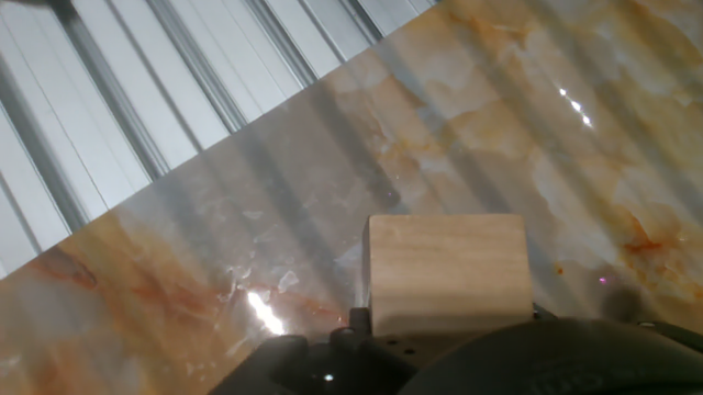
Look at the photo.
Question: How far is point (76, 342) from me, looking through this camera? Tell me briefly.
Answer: Somewhere near 23.2 cm.

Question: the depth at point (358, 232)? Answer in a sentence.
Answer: It's about 25.1 cm away.

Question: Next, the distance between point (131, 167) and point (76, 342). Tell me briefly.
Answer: Roughly 8.7 cm.

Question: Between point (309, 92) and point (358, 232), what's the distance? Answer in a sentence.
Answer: It comes to 8.1 cm.

